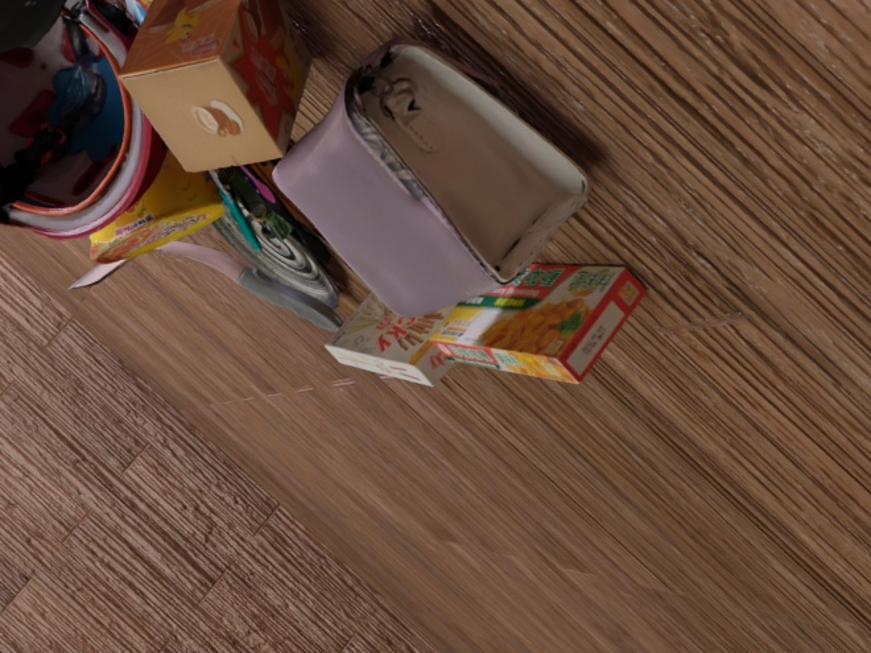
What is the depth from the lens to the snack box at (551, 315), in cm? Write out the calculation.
Edge pixels: (432, 340), (645, 290)
True size across the view ≈ 14.6 cm
Apparent size = √((645 - 432)² + (340 - 290)²) = 219 px
Focal length ≈ 1210 px
Depth = focal length × true size / apparent size = 1210 × 14.6 / 219 = 80.7 cm
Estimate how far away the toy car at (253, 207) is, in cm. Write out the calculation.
Edge pixels: (230, 167), (281, 237)
True size across the view ≈ 7.8 cm
Apparent size = √((281 - 230)² + (237 - 167)²) = 87 px
Depth = focal length × true size / apparent size = 1210 × 7.8 / 87 = 108.5 cm
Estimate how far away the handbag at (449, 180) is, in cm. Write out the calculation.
Edge pixels: (333, 104), (525, 270)
True size across the view ≈ 15.5 cm
Apparent size = √((525 - 333)² + (270 - 104)²) = 254 px
Depth = focal length × true size / apparent size = 1210 × 15.5 / 254 = 73.8 cm
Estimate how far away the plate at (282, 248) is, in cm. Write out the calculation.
Edge pixels: (211, 175), (336, 307)
True size across the view ≈ 18.0 cm
Apparent size = √((336 - 211)² + (307 - 175)²) = 182 px
Depth = focal length × true size / apparent size = 1210 × 18.0 / 182 = 119.7 cm
